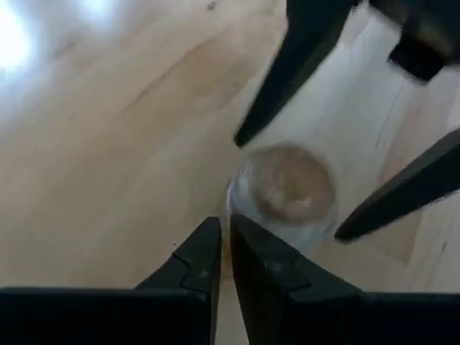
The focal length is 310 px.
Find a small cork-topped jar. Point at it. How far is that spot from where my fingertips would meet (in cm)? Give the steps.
Where the fingertips would meet: at (221, 229), depth ~ 11.0 cm
Small cork-topped jar: at (281, 190), depth ~ 10.6 cm
Ahead = object depth - fingertip depth = 10.6 - 11.0 = -0.4 cm
Right of the fingertips ~ 2.0 cm
Down from the fingertips ~ -1.4 cm
Total distance = sqrt(ahead**2 + right**2 + down**2) = sqrt((-0.4)**2 + 2.0**2 + (-1.4)**2) = 2.5 cm
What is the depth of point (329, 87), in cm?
23.0
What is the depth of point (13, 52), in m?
0.207
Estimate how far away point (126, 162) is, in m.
0.173
